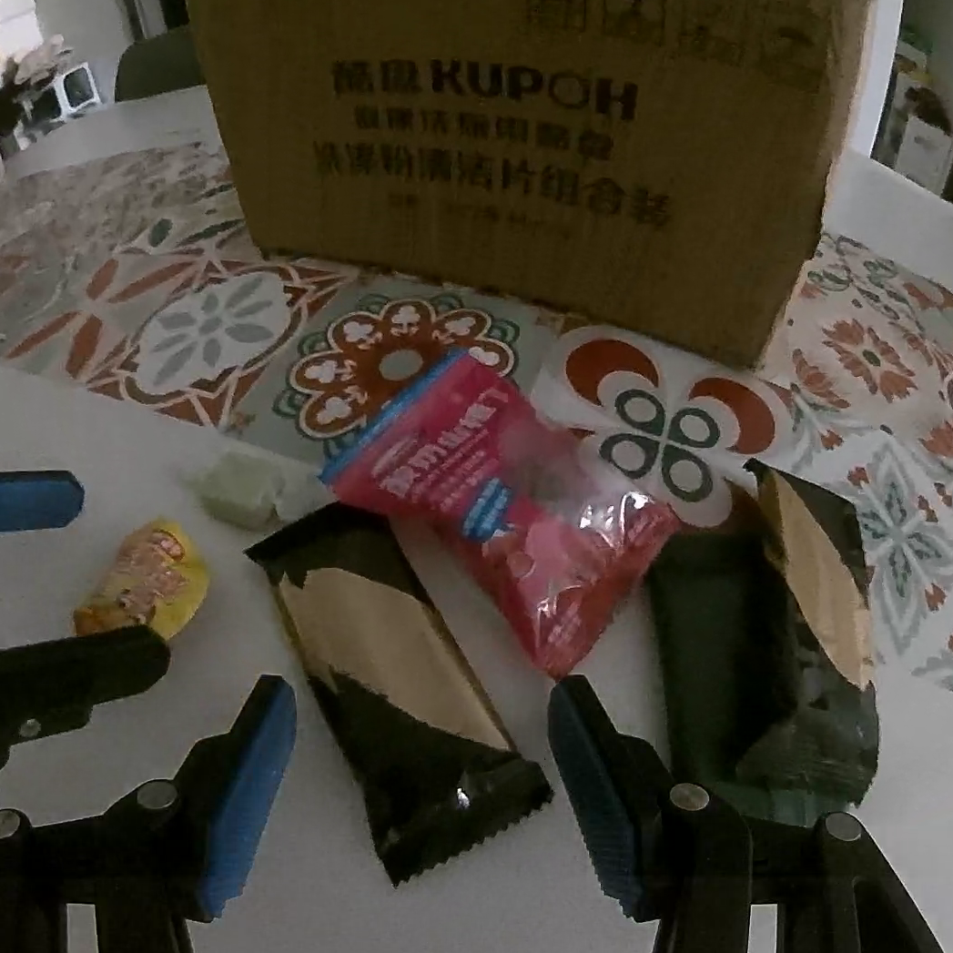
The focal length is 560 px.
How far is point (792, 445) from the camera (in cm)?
15.6
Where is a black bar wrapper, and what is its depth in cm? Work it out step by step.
Location: (402, 683)
Opposite edges: (324, 714), (457, 647)
Apparent size = sqrt((457 - 324)**2 + (714 - 647)**2) = 149 px
Actual size ~ 3.4 cm
Depth = focal length * actual size / apparent size = 560 * 3.4 / 149 = 12.8 cm
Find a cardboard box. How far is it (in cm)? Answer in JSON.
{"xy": [522, 135], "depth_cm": 13.9}
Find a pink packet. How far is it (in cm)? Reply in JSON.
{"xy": [505, 520], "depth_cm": 12.4}
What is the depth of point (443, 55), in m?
0.123
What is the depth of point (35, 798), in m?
0.117
